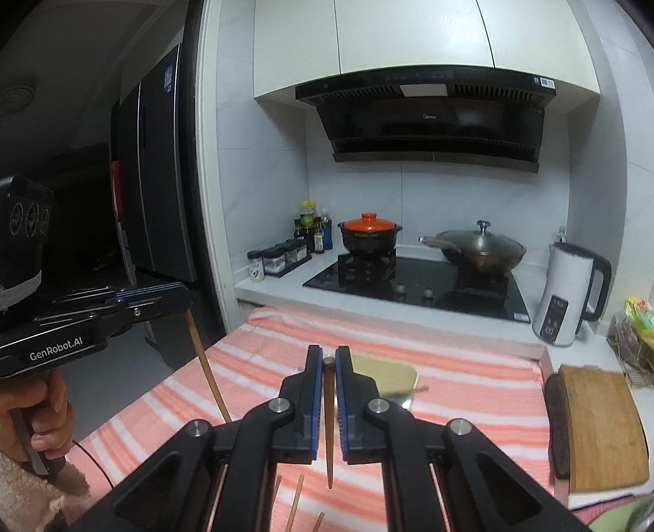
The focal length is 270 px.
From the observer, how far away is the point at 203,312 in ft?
3.326

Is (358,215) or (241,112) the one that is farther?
(358,215)

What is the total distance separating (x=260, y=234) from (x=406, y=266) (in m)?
0.606

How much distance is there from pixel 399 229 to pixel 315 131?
2.290ft

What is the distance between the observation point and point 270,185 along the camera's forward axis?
108.1 centimetres

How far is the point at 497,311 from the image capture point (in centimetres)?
65.9

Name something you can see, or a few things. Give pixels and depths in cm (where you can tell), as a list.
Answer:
- cutting board (600, 424)
- dark fridge (154, 189): 98.7 cm
- spoon (407, 394): 35.1 cm
- holder (388, 374): 41.8 cm

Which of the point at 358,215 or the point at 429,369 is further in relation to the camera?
the point at 358,215

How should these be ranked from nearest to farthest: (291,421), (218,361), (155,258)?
(291,421) → (218,361) → (155,258)

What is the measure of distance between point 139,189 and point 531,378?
171.3cm

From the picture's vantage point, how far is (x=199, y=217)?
0.831 metres

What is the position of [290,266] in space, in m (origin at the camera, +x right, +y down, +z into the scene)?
(-0.149, 0.001, 1.089)

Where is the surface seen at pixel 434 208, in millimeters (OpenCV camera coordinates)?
(470, -257, 1086)

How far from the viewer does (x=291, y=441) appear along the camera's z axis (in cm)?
6.0

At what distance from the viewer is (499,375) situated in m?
0.486

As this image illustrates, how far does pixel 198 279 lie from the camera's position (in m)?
0.982

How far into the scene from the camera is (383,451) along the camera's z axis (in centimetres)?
6.0

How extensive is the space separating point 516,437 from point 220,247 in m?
0.992
